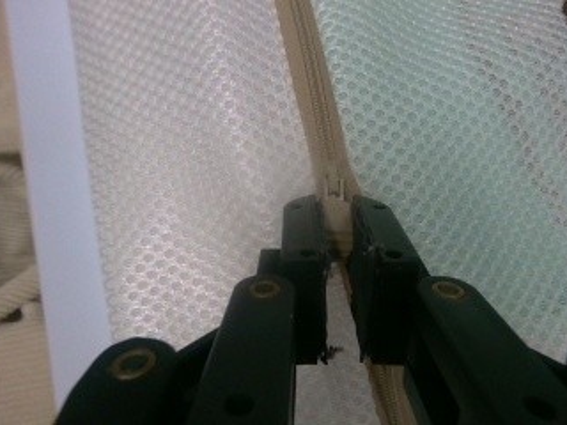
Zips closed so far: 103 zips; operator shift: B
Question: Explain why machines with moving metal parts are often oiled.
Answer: Oil reduces friction between the moving parts, so they wear less and run more smoothly.

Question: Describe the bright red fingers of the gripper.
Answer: The gripper's fingers aren't red; they are black, with brass-coloured rings around some of the holes.

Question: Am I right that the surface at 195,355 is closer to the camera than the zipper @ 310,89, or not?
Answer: Yes.

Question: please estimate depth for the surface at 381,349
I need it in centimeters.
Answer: 7.8

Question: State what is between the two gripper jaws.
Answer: The zipper's slider is between the two gripper jaws.

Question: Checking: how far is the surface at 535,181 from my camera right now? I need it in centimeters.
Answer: 13.5

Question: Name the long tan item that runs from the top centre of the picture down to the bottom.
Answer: A zipper

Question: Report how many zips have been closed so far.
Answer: 103 zips

